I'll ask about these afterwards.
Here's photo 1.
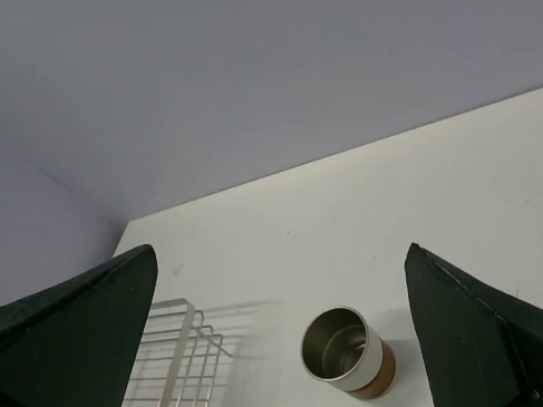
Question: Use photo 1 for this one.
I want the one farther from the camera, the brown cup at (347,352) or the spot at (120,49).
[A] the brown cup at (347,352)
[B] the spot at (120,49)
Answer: B

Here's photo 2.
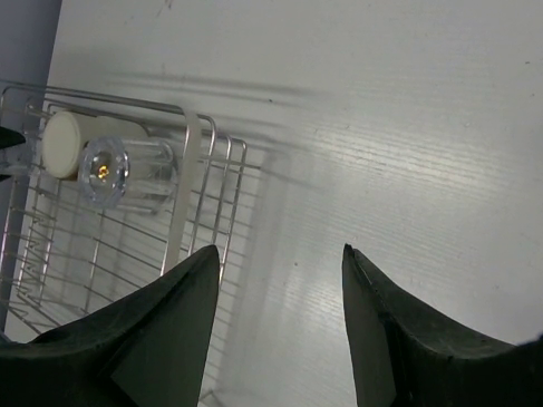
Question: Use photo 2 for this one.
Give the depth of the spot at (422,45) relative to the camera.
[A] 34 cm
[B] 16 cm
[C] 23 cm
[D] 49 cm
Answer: A

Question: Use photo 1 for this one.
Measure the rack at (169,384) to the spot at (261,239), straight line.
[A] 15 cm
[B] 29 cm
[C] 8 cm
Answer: B

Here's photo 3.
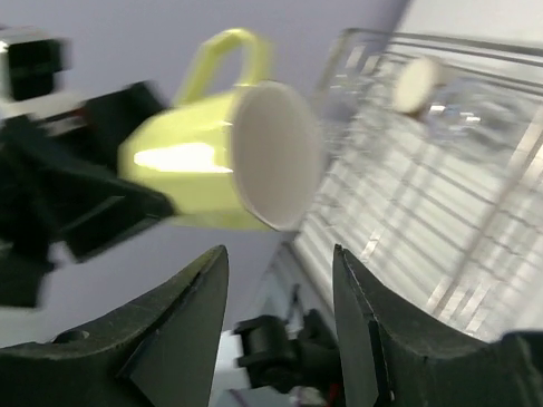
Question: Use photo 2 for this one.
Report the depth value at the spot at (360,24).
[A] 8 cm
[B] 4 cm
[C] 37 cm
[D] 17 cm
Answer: C

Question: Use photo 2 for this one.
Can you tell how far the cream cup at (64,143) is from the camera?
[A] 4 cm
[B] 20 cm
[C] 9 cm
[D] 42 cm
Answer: D

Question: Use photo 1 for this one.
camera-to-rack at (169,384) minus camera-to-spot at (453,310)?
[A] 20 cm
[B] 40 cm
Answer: B

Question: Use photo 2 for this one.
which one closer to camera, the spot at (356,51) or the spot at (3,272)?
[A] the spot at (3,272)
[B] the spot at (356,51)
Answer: B

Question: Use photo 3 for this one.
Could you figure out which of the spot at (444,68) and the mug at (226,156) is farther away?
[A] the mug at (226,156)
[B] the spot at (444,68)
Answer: B

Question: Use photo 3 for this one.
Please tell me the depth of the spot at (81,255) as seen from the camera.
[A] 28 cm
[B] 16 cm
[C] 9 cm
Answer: A

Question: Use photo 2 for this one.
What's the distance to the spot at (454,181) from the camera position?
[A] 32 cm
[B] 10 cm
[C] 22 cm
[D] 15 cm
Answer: A

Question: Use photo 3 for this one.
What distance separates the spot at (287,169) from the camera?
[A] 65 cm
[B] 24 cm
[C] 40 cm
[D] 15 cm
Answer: B

